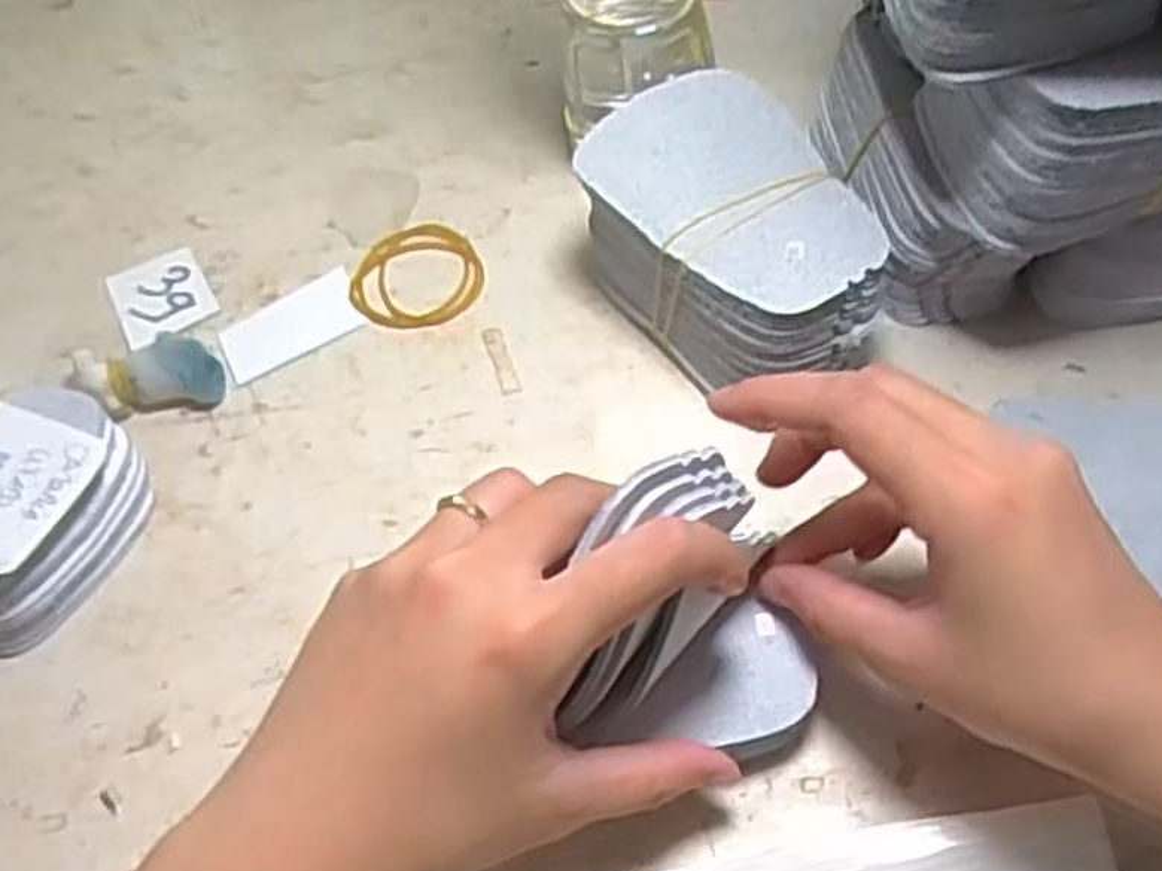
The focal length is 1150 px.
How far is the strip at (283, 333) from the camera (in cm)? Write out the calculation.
Edges: (225, 363), (349, 296)
Actual span ≈ 5.0 cm
Span in pixels = √((349 - 225)² + (363 - 296)²) = 141 px
Distance = focal length × actual span / span in pixels = 1150 × 5.0 / 141 = 40.8 cm
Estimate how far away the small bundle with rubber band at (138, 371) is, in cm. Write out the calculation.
Edges: (69, 383), (225, 369)
Actual span ≈ 5.3 cm
Span in pixels = √((225 - 69)² + (383 - 369)²) = 157 px
Distance = focal length × actual span / span in pixels = 1150 × 5.3 / 157 = 38.8 cm
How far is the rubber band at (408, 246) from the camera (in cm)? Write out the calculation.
Edges: (349, 281), (485, 281)
Actual span ≈ 5.0 cm
Span in pixels = 485 - 349 = 136 px
Distance = focal length × actual span / span in pixels = 1150 × 5.0 / 136 = 42.3 cm
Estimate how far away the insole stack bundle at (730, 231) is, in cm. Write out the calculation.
Edges: (626, 102), (843, 368)
Actual span ≈ 11.6 cm
Span in pixels = √((843 - 626)² + (368 - 102)²) = 343 px
Distance = focal length × actual span / span in pixels = 1150 × 11.6 / 343 = 38.9 cm
